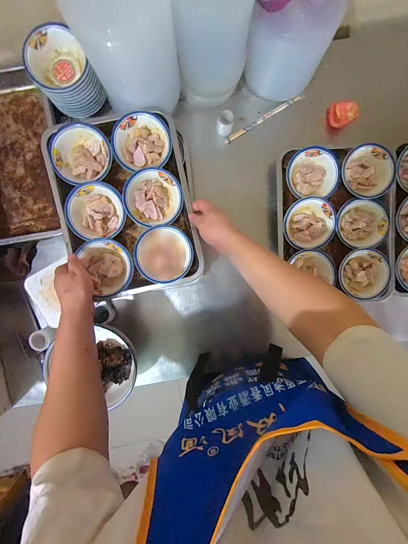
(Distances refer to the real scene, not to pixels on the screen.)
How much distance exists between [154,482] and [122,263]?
15.57 inches

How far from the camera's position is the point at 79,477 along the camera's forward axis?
0.898ft

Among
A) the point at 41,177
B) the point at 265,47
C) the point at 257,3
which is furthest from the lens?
the point at 41,177

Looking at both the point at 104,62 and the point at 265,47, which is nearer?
the point at 104,62

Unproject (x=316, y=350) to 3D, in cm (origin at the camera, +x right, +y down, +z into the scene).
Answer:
(16.0, 11.2, 32.4)

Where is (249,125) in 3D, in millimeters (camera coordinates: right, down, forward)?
(114, -368, 571)

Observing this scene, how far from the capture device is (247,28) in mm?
435

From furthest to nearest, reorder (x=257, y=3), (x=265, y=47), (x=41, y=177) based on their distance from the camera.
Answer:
(x=41, y=177) > (x=265, y=47) > (x=257, y=3)

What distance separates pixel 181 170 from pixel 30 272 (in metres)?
0.455

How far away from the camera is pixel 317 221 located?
0.564 m

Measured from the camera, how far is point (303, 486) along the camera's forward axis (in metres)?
0.202

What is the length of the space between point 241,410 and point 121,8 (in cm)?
66.3

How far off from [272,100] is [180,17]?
272mm

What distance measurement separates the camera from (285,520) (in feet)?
0.616

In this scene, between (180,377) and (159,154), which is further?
(180,377)

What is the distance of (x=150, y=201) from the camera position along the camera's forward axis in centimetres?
50.6

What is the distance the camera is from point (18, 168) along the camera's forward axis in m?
0.555

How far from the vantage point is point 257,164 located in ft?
1.965

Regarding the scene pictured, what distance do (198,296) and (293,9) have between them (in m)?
0.604

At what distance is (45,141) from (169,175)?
0.267 metres

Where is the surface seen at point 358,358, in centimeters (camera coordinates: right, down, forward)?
(18.1, 10.2, 26.6)

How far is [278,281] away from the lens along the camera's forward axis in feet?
1.196

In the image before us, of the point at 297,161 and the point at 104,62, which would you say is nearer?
the point at 104,62
